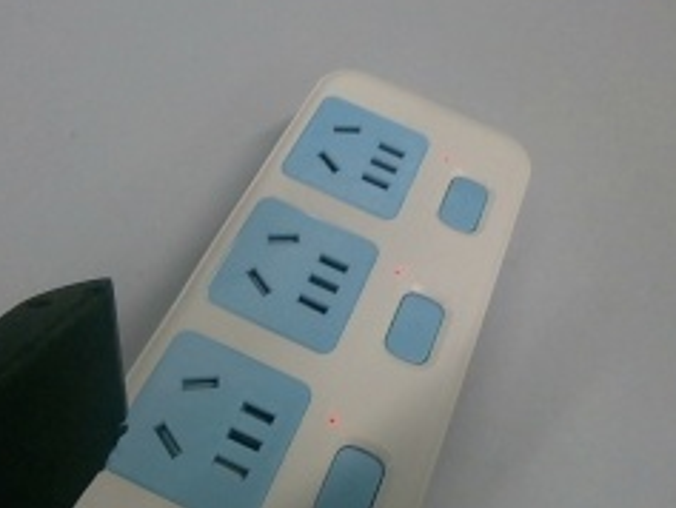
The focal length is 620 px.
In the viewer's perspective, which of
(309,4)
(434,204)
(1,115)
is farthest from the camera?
(309,4)

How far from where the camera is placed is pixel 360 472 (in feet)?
0.44

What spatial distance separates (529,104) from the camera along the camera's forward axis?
0.24 meters

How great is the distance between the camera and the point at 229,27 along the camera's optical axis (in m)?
0.23

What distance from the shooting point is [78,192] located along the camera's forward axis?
0.19 m

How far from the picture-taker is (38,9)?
0.22m

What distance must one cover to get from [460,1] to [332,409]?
0.19 m

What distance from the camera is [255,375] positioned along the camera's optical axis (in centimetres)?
14.3

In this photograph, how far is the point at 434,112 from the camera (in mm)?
191

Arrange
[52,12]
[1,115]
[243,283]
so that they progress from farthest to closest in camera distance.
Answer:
1. [52,12]
2. [1,115]
3. [243,283]

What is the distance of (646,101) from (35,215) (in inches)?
9.05

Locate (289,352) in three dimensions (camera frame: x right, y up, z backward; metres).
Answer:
(-0.011, -0.023, -0.147)

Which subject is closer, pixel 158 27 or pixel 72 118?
pixel 72 118

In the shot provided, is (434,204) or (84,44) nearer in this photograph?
(434,204)

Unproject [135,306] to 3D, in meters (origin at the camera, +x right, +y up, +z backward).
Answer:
(-0.057, -0.015, -0.177)

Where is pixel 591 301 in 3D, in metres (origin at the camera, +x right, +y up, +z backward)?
(0.083, -0.015, -0.200)

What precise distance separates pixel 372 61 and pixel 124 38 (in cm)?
9.0

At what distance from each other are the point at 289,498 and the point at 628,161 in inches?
7.06

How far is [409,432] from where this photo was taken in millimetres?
142

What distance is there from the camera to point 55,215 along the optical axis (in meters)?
0.19

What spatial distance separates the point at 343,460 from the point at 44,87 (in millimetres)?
159

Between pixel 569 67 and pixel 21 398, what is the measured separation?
244mm

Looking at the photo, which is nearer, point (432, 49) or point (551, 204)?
point (551, 204)
